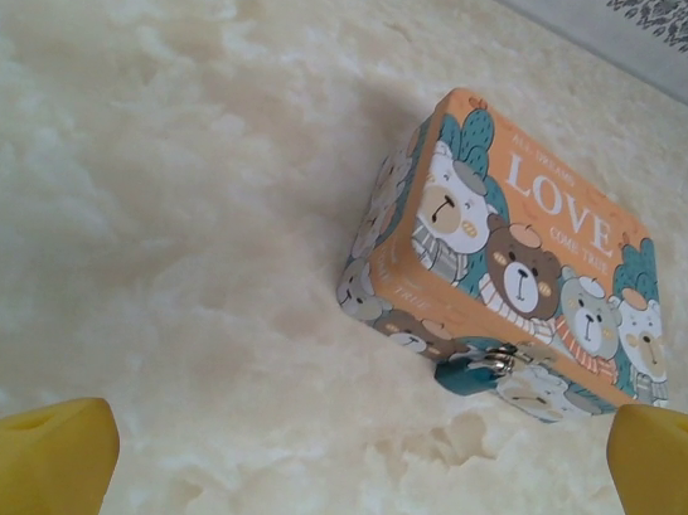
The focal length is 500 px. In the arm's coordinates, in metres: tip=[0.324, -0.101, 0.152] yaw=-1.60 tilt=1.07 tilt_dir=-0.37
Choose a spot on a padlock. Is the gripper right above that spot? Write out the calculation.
Padlock: at (474, 373)
Going straight down, the gripper lands at: (179, 479)
Offset right in the picture ≈ 0.138 m
Offset up in the picture ≈ 0.057 m
Picture right, in the arm's axes = (cos(yaw), sin(yaw)) = (cos(-1.60), sin(-1.60)) = (-0.029, -1.000)
Picture up, in the arm's axes = (-sin(yaw), cos(yaw)) = (1.000, -0.029)
Move = offset right × picture right + offset up × picture up = 0.138 × (-0.029, -1.000) + 0.057 × (1.000, -0.029) = (0.053, -0.140) m
Target = tip + move = (0.324, -0.101) + (0.053, -0.140) = (0.377, -0.241) m
Distance to move = √(0.053² + (-0.140)²) = 0.150 m
Lined up (within 0.02 m)? 0.150 ≥ 0.02, so no
